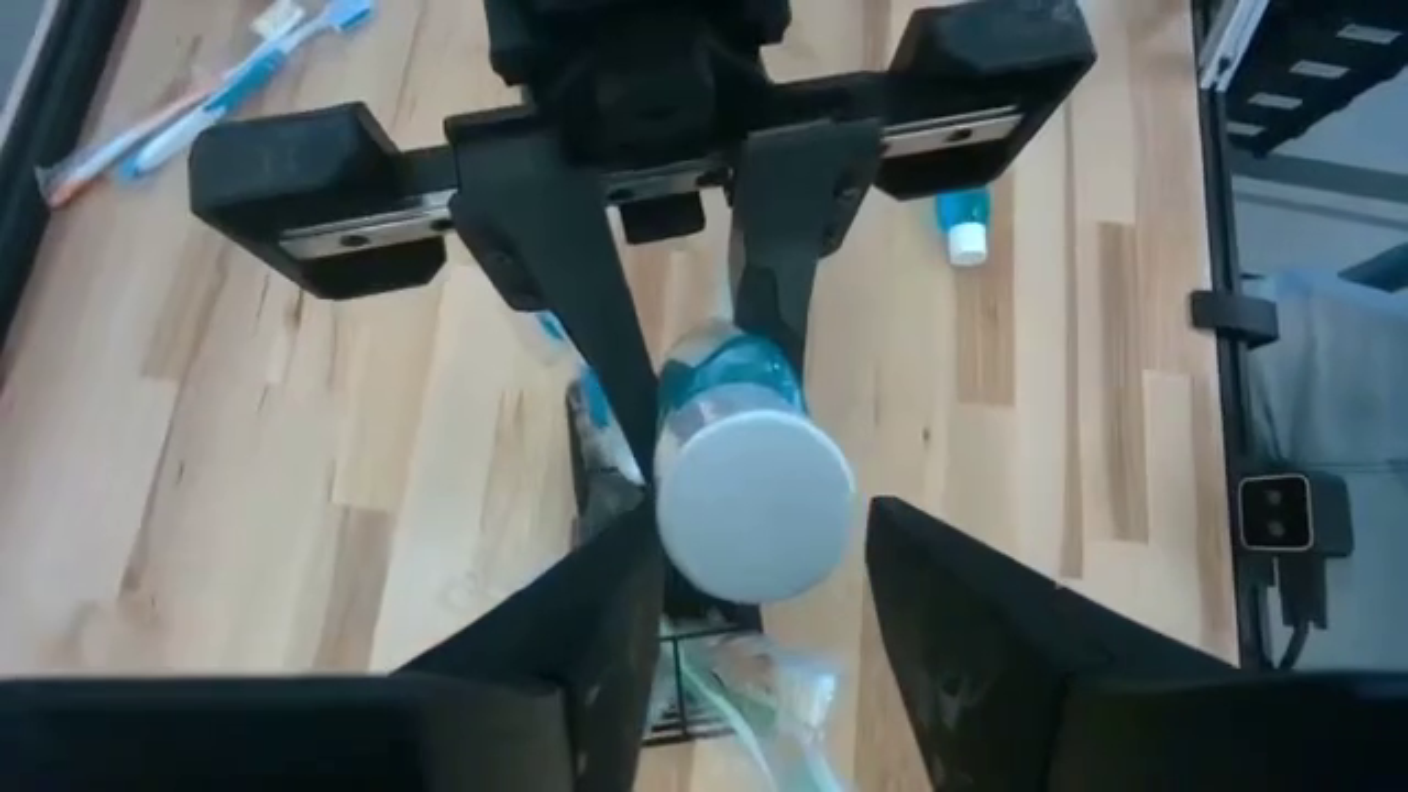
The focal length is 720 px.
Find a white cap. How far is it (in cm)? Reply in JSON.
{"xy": [755, 496], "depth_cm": 8.9}
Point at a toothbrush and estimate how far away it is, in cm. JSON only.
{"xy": [260, 62], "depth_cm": 43.4}
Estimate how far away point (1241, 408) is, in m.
0.458
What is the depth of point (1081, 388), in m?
0.450
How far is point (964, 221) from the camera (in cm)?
44.9
